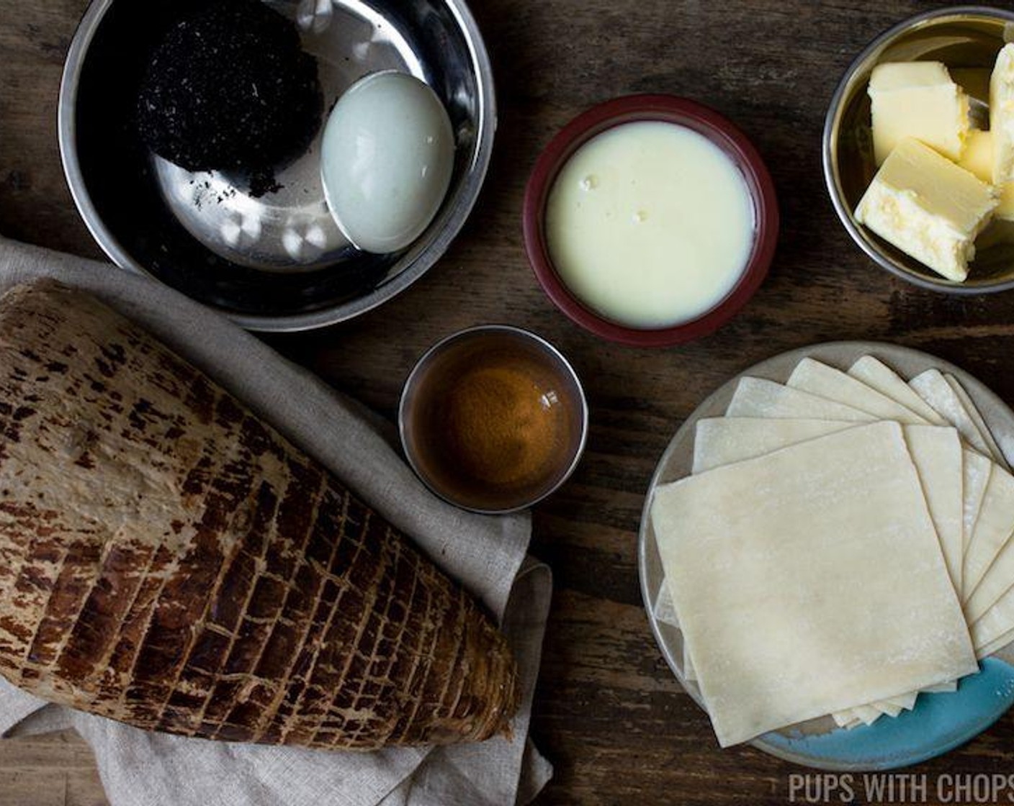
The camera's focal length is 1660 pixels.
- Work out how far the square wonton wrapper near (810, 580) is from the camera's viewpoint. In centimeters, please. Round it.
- About 57 centimeters.
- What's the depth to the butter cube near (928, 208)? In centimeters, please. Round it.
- About 55 centimeters.
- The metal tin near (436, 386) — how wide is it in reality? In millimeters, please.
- About 66 millimeters.
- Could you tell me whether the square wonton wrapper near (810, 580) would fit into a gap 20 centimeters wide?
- Yes.
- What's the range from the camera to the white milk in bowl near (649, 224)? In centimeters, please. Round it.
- About 58 centimeters.
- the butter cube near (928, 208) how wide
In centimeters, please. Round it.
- About 3 centimeters.
